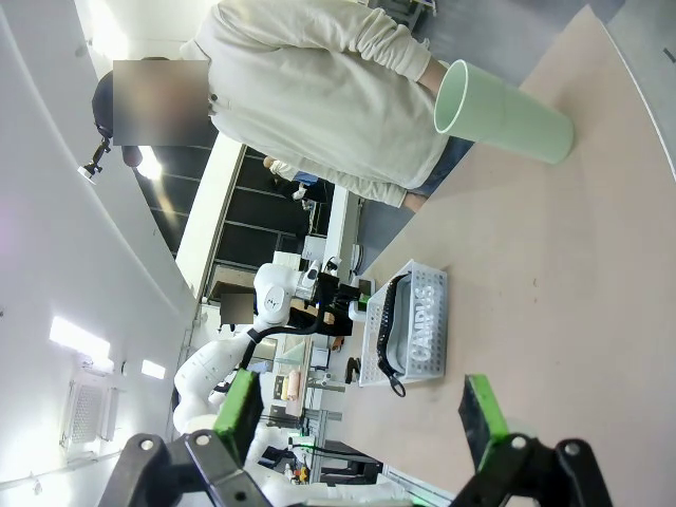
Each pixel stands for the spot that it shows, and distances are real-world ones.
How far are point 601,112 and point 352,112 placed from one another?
53.7 centimetres

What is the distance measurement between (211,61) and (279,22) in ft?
0.548

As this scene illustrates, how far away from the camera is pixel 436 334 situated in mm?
567

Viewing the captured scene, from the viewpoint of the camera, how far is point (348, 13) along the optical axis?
23.93 inches

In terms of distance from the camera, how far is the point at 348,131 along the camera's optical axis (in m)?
0.785

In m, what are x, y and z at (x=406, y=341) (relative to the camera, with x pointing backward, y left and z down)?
(-0.580, -0.114, 0.117)

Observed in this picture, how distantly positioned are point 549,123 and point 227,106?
2.153ft

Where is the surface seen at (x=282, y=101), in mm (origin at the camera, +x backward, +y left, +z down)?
(-737, 102, -335)

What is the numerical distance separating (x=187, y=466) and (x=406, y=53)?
0.742 meters

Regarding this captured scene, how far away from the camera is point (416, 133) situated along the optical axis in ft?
2.595

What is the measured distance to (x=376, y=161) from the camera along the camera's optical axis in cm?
84.6

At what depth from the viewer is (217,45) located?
658mm

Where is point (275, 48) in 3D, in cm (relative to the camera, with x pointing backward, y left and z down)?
(-67.3, 11.3, -42.9)

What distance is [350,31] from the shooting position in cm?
62.2

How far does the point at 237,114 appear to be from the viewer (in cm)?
77.9

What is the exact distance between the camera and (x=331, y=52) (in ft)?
2.250

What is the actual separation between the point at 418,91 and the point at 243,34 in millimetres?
377
